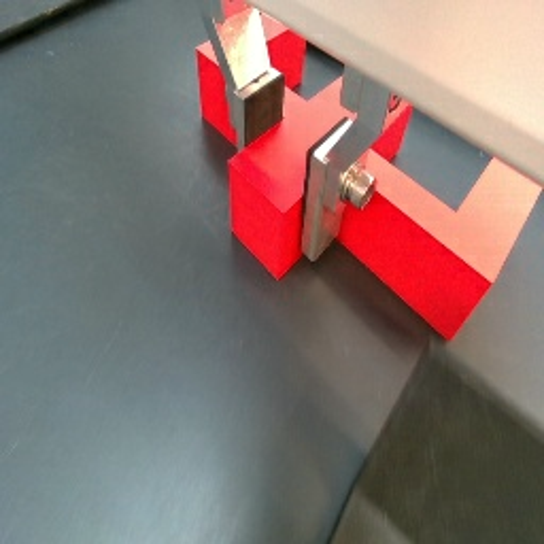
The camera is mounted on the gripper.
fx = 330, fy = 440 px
- Could you tell me how far apart the surface at (81,277) and the dark table near (151,406) really are? Round it.
- approx 0.05 metres
- From the camera, how far is the dark table near (151,406)? Round it.
- I'd say 0.11 metres.
- Identify whichever of the surface at (349,164) and the surface at (32,243) lies farther from the camera.
- The surface at (32,243) sits farther back.
- In this picture, how far from the camera is the surface at (307,307)? Round it.
- About 0.14 metres.
